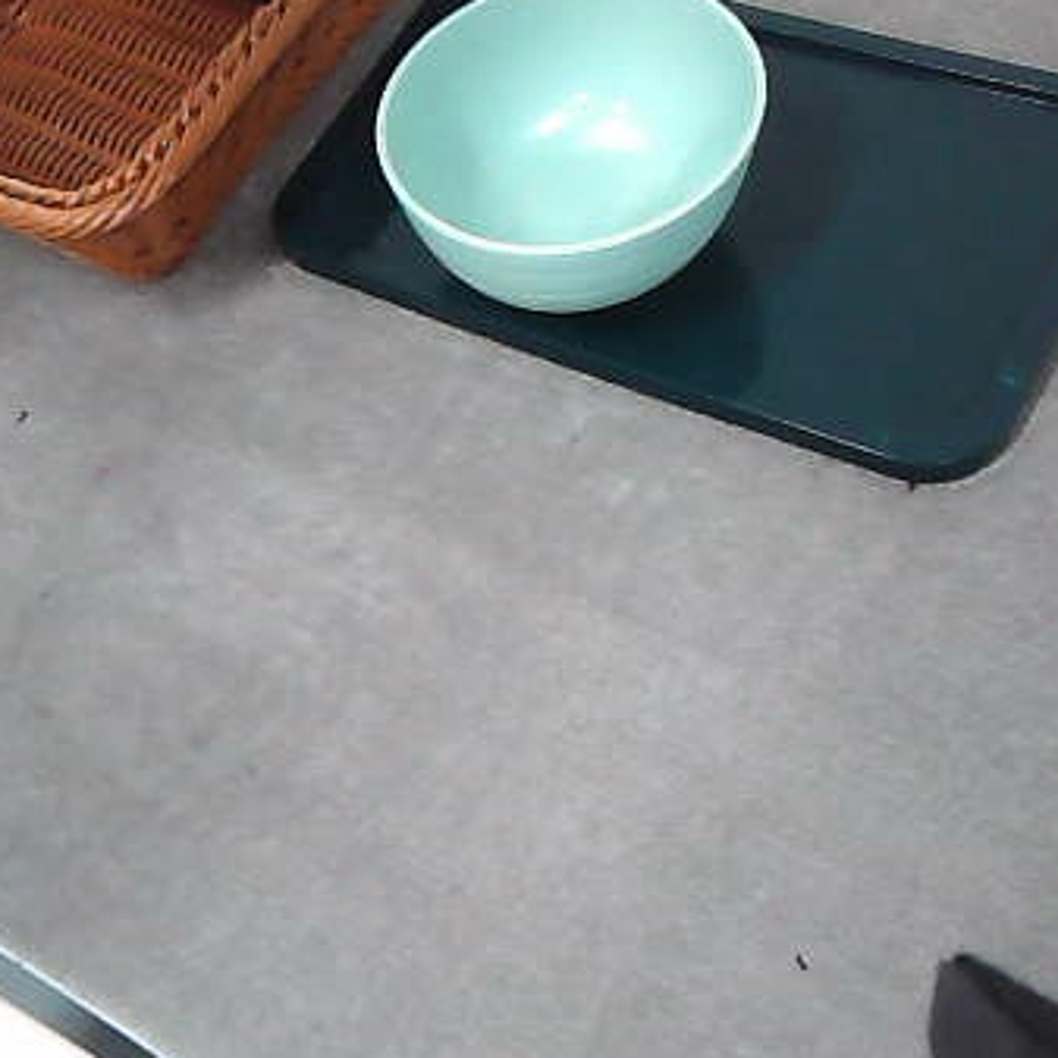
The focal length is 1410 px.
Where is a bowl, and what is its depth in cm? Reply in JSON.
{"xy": [572, 136], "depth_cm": 49.3}
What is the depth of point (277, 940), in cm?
39.8
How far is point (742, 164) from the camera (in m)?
0.42
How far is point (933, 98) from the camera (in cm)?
48.4
